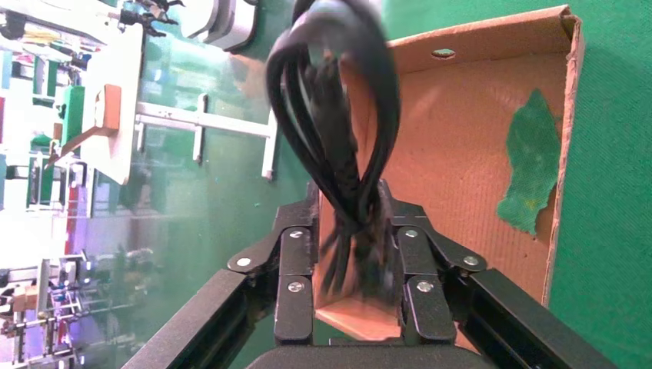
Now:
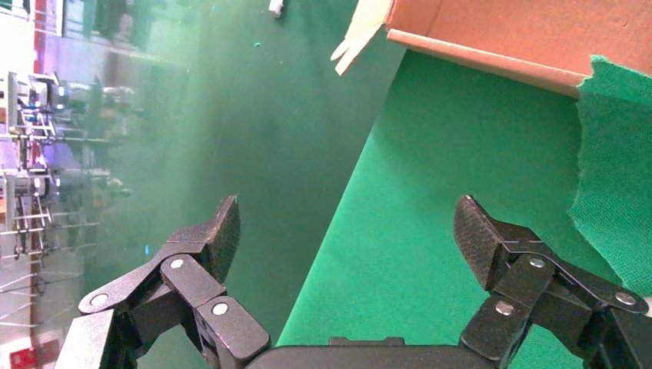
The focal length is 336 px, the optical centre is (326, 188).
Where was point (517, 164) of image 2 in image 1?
out of view
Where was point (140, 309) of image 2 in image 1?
on the gripper
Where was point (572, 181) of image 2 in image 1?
out of view
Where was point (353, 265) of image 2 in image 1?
out of view
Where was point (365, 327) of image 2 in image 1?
out of view
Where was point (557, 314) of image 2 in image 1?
on the gripper
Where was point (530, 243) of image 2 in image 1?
on the gripper
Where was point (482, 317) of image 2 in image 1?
on the gripper
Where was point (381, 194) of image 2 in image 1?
out of view
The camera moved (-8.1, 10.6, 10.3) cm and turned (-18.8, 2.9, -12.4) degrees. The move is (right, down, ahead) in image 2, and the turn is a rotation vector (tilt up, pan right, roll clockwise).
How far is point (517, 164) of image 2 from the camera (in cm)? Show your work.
Same point in image 1: out of view, so can't triangulate
Depth by eye ≈ 23.5 cm
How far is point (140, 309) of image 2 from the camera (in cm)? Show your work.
Same point in image 1: it moves with the camera, so can't triangulate
Depth by eye ≈ 9.5 cm
